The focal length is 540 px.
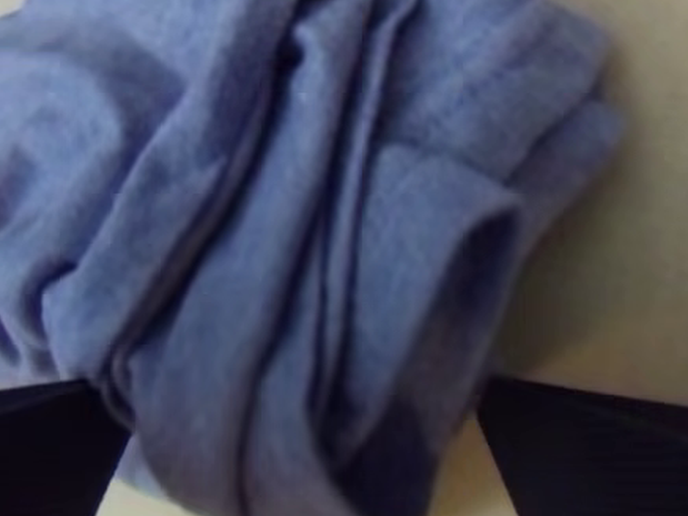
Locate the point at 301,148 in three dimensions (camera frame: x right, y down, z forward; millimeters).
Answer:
(-6, -17, 82)

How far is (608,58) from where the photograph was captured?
11.2 cm

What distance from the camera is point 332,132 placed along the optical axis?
3.24 inches

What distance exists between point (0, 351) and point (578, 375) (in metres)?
0.136

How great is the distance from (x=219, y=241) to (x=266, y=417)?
0.096 feet

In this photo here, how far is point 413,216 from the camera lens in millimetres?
79

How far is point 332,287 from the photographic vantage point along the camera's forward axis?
0.080 meters

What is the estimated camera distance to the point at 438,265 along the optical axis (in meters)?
0.076

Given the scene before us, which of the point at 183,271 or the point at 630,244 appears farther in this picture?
the point at 630,244

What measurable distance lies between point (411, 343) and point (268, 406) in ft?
0.077

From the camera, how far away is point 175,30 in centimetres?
9.3

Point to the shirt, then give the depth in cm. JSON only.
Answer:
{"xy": [232, 205], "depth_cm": 8.7}

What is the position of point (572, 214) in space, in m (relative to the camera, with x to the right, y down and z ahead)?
(0.052, -0.010, 0.115)

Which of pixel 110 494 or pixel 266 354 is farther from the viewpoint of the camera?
pixel 110 494

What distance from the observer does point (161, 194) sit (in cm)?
8.6

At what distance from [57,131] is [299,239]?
5.8 centimetres

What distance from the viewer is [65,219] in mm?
93
